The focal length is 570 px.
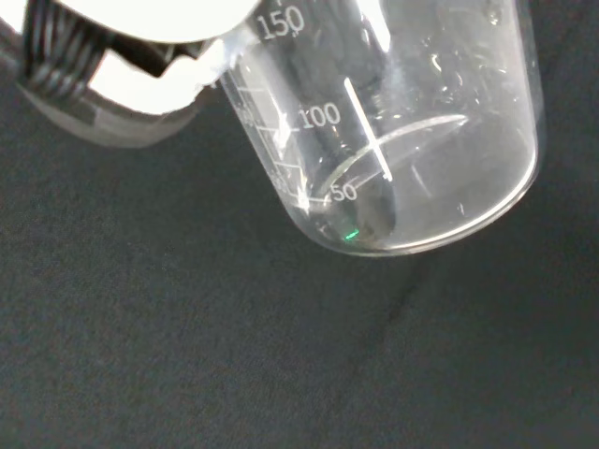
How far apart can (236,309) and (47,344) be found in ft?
0.282

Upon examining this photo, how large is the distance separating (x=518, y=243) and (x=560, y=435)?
0.448 ft

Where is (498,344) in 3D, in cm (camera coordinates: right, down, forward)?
(11.4, 7.0, 33.5)

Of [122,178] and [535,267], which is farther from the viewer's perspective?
[535,267]

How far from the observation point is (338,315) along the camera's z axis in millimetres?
300

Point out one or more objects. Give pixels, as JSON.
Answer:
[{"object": "held beaker", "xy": [412, 140]}]

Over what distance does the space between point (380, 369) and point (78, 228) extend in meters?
0.173

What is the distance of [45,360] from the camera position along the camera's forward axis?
260 mm

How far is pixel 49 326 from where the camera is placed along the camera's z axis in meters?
0.258

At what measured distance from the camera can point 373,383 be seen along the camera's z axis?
0.316 meters

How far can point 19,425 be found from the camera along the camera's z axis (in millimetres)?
263

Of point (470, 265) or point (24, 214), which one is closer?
point (24, 214)

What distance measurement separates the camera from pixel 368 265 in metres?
0.299

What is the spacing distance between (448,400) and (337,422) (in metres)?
0.069

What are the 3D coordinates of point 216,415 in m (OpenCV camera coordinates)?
(-0.043, 0.097, 0.291)

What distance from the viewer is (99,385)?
0.270 m

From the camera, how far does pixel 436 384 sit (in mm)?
329
